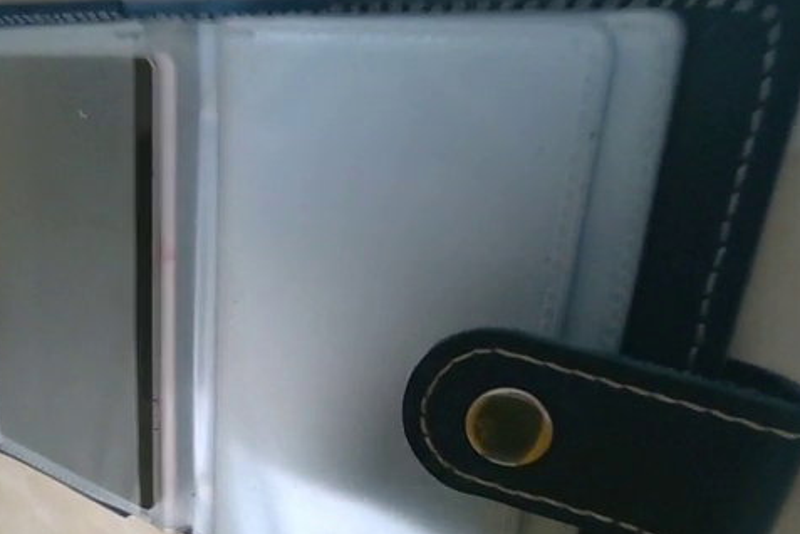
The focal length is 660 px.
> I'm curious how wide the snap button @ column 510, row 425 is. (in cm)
Roughly 1.0 cm
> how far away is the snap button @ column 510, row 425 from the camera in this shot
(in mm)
Roughly 81 mm
